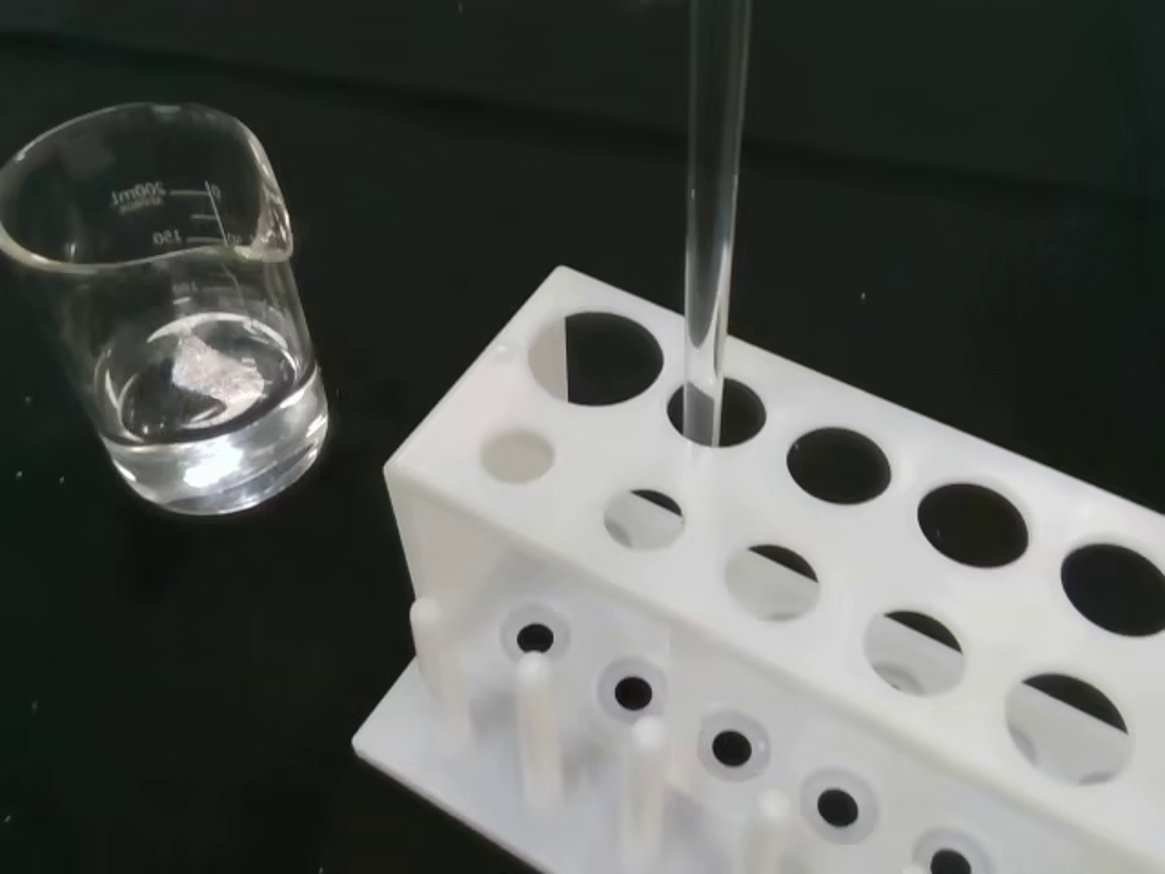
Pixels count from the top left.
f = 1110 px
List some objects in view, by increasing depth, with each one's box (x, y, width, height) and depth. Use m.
white test tube rack: [353, 268, 812, 606], 0.210 m
glass beaker: [0, 104, 328, 411], 0.325 m

